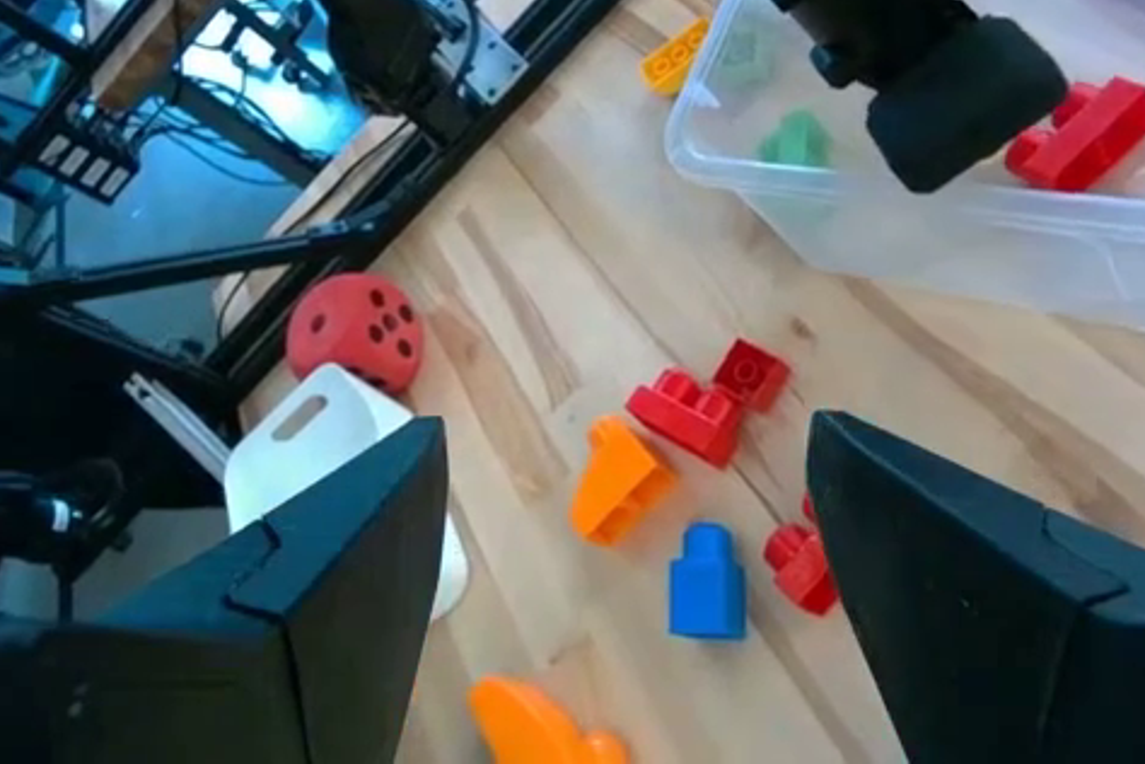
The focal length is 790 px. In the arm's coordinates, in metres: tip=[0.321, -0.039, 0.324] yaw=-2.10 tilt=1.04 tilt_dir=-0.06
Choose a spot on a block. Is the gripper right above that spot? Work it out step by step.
Block: pixel (629, 482)
Where the gripper would land: (1056, 674)
Offset right in the image ≈ -0.188 m
Offset up in the image ≈ 0.113 m
Image right, in the arm's axes = (cos(yaw), sin(yaw)) = (cos(-2.10), sin(-2.10)) = (-0.505, -0.863)
Image up, in the arm's axes = (-sin(yaw), cos(yaw)) = (0.863, -0.505)
Move = offset right × image right + offset up × image up = -0.188 × (-0.505, -0.863) + 0.113 × (0.863, -0.505) = (0.192, 0.105) m
Goal = tip + move = (0.321, -0.039) + (0.192, 0.105) = (0.513, 0.066) m
Distance to move = √(0.192² + 0.105²) = 0.219 m
Lined up (within 0.02 m)? 0.219 ≥ 0.02, so no
